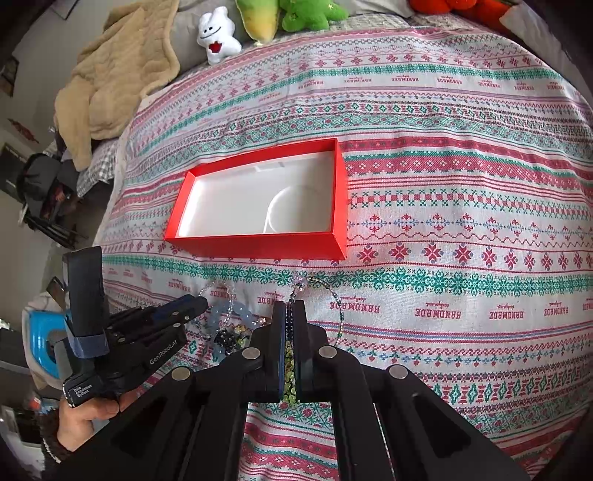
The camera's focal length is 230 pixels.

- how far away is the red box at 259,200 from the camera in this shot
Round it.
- From the lens, the red box at 259,200 is about 21cm away.
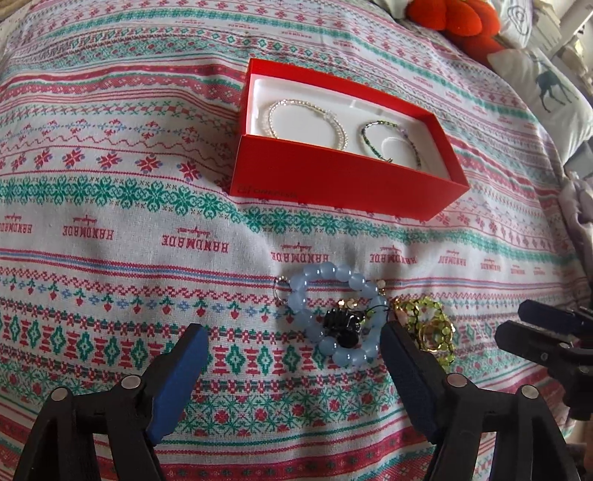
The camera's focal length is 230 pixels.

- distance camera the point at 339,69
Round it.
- The photo places the point at 339,69 at a depth of 26cm.
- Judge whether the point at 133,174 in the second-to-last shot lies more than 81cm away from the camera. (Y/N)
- N
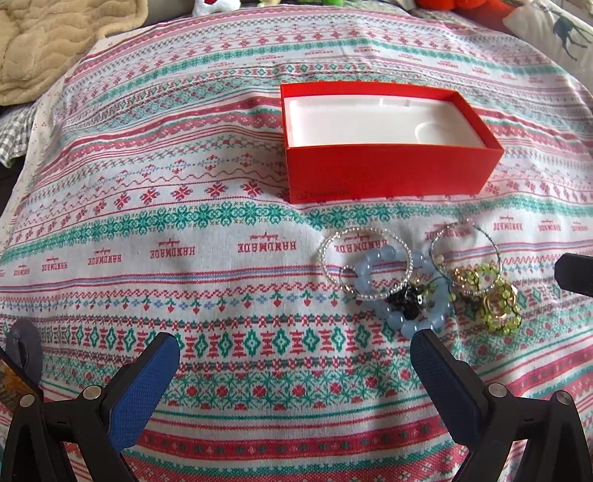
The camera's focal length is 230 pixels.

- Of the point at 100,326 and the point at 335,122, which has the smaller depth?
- Of the two, the point at 100,326 and the point at 335,122, the one nearest the camera is the point at 100,326.
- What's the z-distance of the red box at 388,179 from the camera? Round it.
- Measured from the camera, the red box at 388,179 is 20cm away.
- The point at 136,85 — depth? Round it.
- Seen from the camera, the point at 136,85 lies at a depth of 33cm.
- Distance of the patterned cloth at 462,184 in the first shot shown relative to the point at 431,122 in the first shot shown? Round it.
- Measured point to point, the point at 431,122 in the first shot shown and the patterned cloth at 462,184 in the first shot shown are 9cm apart.
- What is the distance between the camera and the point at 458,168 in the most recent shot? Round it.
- Seen from the camera, the point at 458,168 in the most recent shot lies at a depth of 18cm.
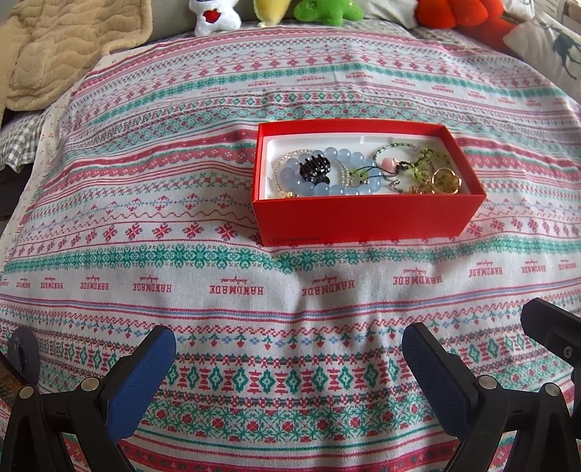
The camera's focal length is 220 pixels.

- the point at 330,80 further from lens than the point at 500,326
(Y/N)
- Y
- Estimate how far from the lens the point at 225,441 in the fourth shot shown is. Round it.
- From the look of it, the point at 225,441 in the fourth shot shown is 14cm from the camera.
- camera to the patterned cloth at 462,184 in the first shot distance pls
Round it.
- The z-distance from the camera to the patterned cloth at 462,184 in the first shot is 17cm.
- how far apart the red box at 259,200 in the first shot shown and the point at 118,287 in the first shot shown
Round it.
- The distance from the red box at 259,200 in the first shot shown to the point at 118,287 in the first shot shown is 32cm.
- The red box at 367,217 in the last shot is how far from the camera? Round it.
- From the look of it, the red box at 367,217 in the last shot is 19cm from the camera.
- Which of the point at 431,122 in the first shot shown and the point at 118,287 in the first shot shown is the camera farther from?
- Of the point at 431,122 in the first shot shown and the point at 118,287 in the first shot shown, the camera is farther from the point at 118,287 in the first shot shown.
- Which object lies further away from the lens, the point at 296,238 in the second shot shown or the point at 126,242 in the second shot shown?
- Ranking the point at 296,238 in the second shot shown and the point at 126,242 in the second shot shown by depth, the farther comes out as the point at 296,238 in the second shot shown.
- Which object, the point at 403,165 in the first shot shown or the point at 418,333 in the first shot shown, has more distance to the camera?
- Comparing the point at 403,165 in the first shot shown with the point at 418,333 in the first shot shown, the object at greater depth is the point at 403,165 in the first shot shown.
